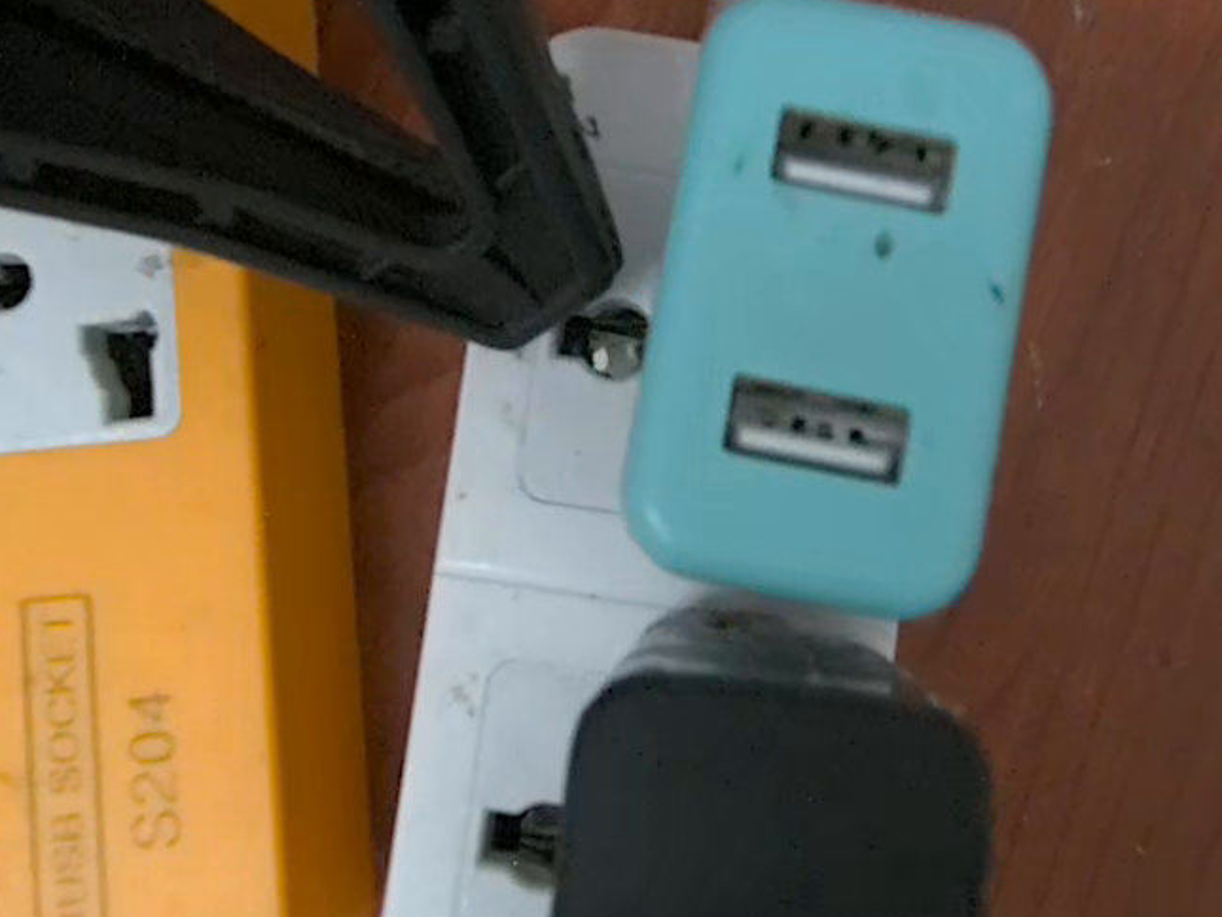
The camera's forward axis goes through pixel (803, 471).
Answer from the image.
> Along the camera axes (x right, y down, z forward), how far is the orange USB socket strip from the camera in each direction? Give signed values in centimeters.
[-7.1, 1.1, 13.1]
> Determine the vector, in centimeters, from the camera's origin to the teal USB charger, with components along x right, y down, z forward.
[0.7, -2.2, 9.2]
